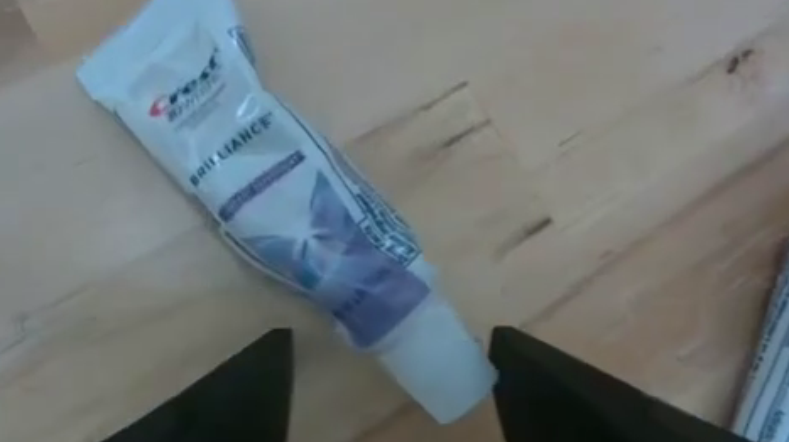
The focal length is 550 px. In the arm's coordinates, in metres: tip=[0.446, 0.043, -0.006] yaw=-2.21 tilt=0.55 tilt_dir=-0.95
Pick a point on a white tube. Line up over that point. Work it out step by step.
White tube: at (306, 221)
Where the gripper would land: (397, 342)
Gap right in the image ≈ -0.020 m
Gap up in the image ≈ 0.020 m
Image right, in the arm's axes = (cos(yaw), sin(yaw)) = (cos(-2.21), sin(-2.21)) = (-0.597, -0.803)
Image up, in the arm's axes = (-sin(yaw), cos(yaw)) = (0.803, -0.597)
Move = gap right * image right + gap up * image up = -0.020 * (-0.597, -0.803) + 0.020 * (0.803, -0.597) = (0.028, 0.004) m
Target = tip + move = (0.446, 0.043) + (0.028, 0.004) = (0.474, 0.047) m
Length of the move = sqrt(0.028^2 + 0.004^2) = 0.028 m
Lined up before moving (within 0.02 m)? 0.028 >= 0.02, so no
